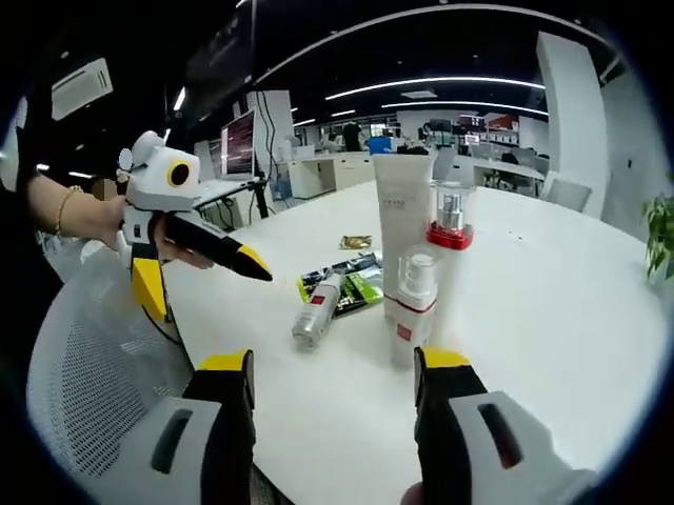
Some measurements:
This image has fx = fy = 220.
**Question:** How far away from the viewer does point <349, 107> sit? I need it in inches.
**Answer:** 196 inches.

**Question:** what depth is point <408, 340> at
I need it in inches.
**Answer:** It's about 7 inches away.

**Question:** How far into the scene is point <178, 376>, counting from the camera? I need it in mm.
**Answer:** Around 197 millimeters.

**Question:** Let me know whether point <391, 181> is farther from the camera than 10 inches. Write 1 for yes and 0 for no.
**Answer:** 0

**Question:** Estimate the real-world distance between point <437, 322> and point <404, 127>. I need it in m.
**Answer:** Roughly 6.19 meters in a straight line.

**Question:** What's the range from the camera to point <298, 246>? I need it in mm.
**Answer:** Close to 490 millimeters.

